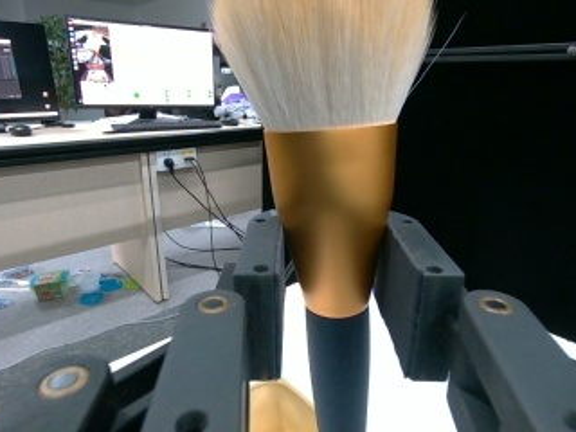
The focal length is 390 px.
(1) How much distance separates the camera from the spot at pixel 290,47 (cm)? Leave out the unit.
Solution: 7.4
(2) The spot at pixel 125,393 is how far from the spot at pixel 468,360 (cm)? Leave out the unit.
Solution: 5.8
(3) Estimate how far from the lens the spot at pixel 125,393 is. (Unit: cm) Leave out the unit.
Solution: 6.2
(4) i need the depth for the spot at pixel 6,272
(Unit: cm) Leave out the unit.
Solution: 200.8
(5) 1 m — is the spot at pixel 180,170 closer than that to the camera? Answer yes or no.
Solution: No.
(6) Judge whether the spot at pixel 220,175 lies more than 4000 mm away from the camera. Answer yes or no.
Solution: No.
